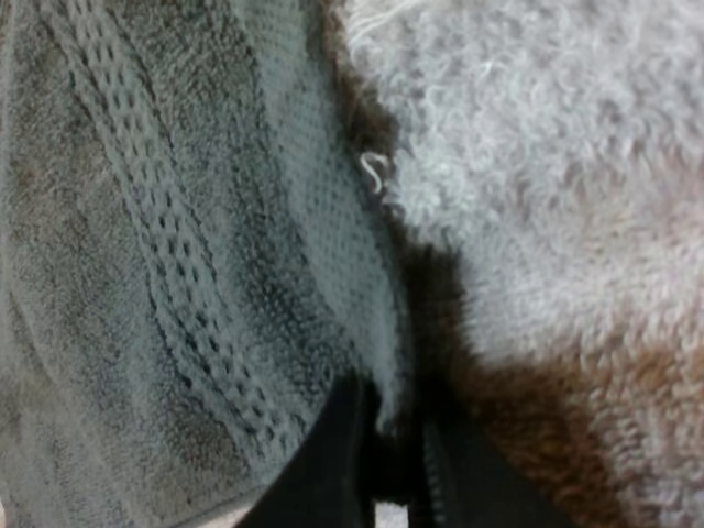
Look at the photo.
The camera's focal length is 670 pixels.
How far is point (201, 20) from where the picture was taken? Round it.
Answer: 6 in
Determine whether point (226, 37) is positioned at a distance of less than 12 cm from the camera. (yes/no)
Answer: No
